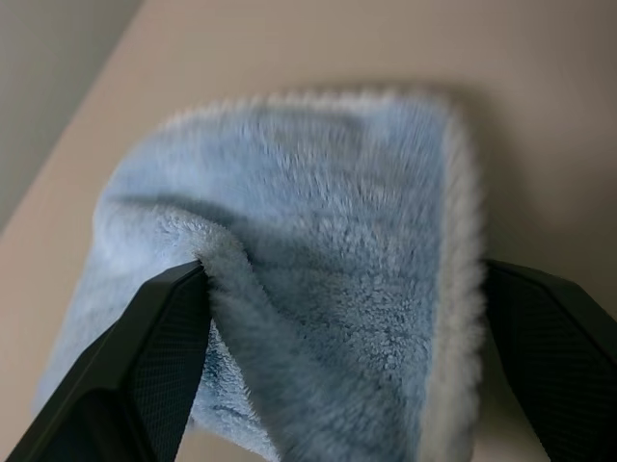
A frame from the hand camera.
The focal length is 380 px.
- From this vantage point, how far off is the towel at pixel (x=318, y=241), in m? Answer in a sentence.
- Looking through the camera, the towel at pixel (x=318, y=241) is about 0.098 m away.
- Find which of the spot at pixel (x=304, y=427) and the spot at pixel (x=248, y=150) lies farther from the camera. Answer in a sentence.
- Of the spot at pixel (x=304, y=427) and the spot at pixel (x=248, y=150), the one farther from the camera is the spot at pixel (x=248, y=150).
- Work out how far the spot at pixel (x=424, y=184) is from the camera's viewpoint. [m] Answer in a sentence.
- Seen from the camera, the spot at pixel (x=424, y=184) lies at a depth of 0.090 m.
